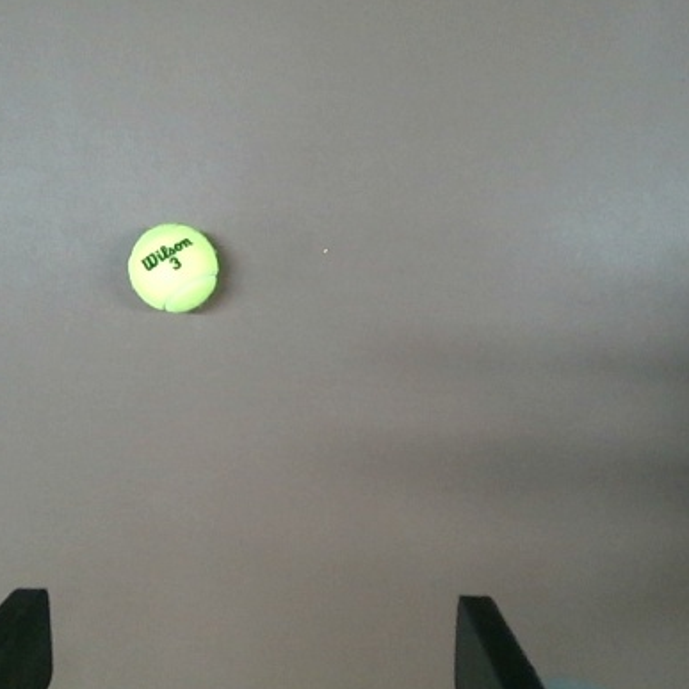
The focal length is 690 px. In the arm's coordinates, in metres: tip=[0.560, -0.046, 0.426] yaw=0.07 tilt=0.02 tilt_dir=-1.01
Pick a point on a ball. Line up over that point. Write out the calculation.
Ball: at (175, 267)
Spot straight below the gripper: (280, 390)
Gap right in the image ≈ -0.076 m
Gap up in the image ≈ 0.104 m
Image right, in the arm's axes = (cos(yaw), sin(yaw)) = (cos(0.07), sin(0.07)) = (0.998, 0.070)
Image up, in the arm's axes = (-sin(yaw), cos(yaw)) = (-0.070, 0.998)
Move = gap right · image right + gap up · image up = -0.076 · (0.998, 0.070) + 0.104 · (-0.070, 0.998) = (-0.083, 0.098) m
New position = tip + move = (0.560, -0.046) + (-0.083, 0.098) = (0.477, 0.052) m
Distance to move = √((-0.083)² + 0.098²) = 0.128 m
Lined up before the move (within 0.02 m)? 0.128 ≥ 0.02, so no
